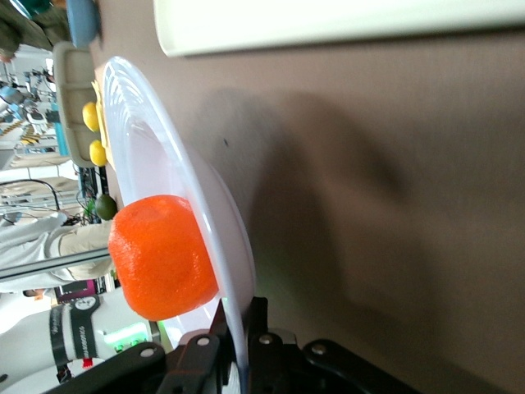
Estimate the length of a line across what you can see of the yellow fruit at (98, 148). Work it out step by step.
Physical size ≈ 8.0 cm
Edge pixels: (98, 139), (98, 165)
Size in pixels = 165 - 139 = 26 px
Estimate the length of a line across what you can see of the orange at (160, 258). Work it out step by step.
Physical size ≈ 6.6 cm
Edge pixels: (140, 199), (179, 314)
Size in pixels = √((179 - 140)² + (314 - 199)²) = 121 px
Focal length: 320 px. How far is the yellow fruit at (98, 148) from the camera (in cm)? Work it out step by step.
Depth = focal length × physical size / size in pixels = 320 × 8.0 / 26 = 98.5 cm
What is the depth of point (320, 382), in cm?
10.4
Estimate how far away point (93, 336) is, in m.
0.612
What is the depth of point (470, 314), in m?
0.099
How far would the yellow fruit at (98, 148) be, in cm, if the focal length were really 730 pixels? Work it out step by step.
Depth = focal length × physical size / size in pixels = 730 × 8.0 / 26 = 224.6 cm
